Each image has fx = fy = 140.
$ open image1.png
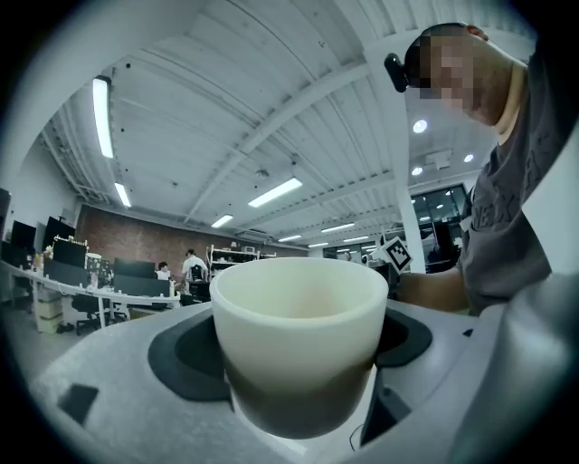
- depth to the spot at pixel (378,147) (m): 1.72
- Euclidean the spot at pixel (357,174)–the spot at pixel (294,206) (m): 1.80
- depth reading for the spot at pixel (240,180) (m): 2.53
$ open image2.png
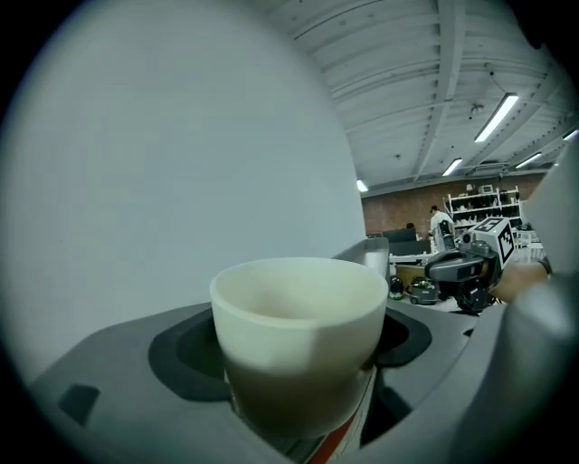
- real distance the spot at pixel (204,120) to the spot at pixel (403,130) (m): 2.92
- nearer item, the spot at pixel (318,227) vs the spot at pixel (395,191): spot at pixel (318,227)
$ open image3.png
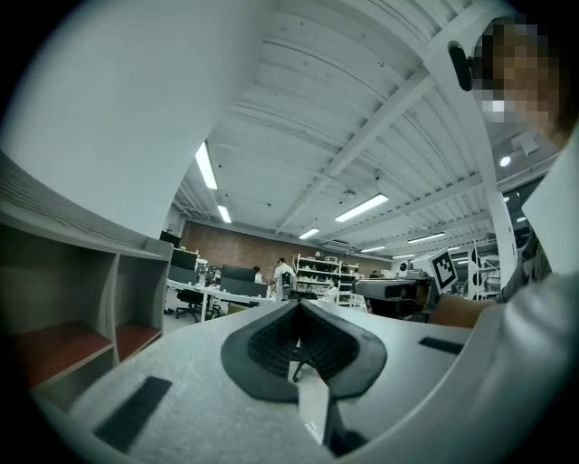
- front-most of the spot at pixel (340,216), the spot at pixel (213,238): spot at pixel (340,216)
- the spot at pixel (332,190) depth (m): 2.59
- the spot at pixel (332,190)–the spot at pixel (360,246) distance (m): 3.29
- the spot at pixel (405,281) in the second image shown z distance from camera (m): 2.04
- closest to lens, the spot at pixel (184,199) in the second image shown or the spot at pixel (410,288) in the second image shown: spot at pixel (184,199) in the second image shown
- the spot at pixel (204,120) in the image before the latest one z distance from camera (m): 0.15
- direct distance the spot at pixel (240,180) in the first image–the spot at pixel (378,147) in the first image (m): 2.52
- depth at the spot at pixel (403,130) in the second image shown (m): 1.61
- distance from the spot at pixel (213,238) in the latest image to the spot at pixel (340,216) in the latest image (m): 4.31
